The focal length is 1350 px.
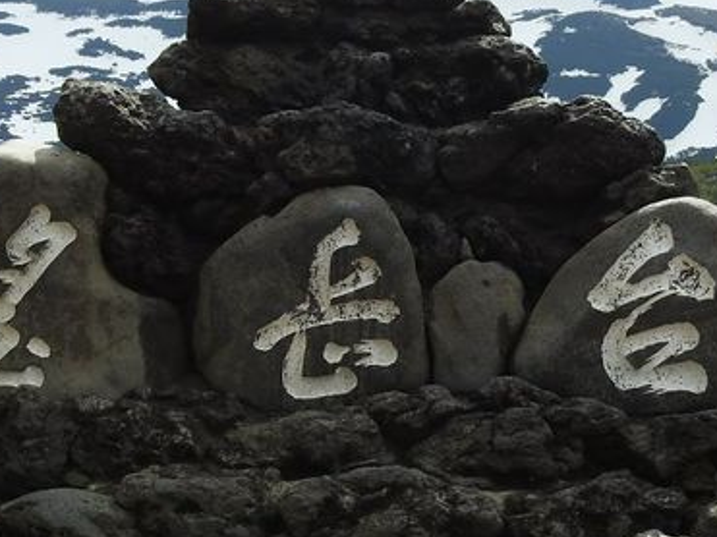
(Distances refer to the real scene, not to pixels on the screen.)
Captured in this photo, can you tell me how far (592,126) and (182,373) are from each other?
8.23ft

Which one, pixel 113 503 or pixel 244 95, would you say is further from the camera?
pixel 244 95

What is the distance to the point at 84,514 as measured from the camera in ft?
20.0

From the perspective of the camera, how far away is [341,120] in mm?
6973

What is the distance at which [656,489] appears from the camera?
645 cm

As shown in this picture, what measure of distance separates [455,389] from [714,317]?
136 cm

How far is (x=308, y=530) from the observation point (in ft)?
20.2

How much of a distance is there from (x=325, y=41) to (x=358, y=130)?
97 centimetres

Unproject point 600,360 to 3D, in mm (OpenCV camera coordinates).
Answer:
(1218, 462, 6758)

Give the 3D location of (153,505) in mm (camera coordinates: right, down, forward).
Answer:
(-913, 1058, 6167)

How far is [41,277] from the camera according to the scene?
6.63 meters

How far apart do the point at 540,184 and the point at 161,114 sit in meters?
2.04

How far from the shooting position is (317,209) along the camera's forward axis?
6755 mm

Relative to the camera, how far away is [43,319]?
6.64 metres

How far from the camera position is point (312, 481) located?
6.24 meters

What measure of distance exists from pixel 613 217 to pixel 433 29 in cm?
162

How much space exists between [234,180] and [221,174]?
0.08m

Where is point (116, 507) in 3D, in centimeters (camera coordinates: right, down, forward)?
(-108, 107, 619)

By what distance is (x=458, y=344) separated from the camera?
6.93m
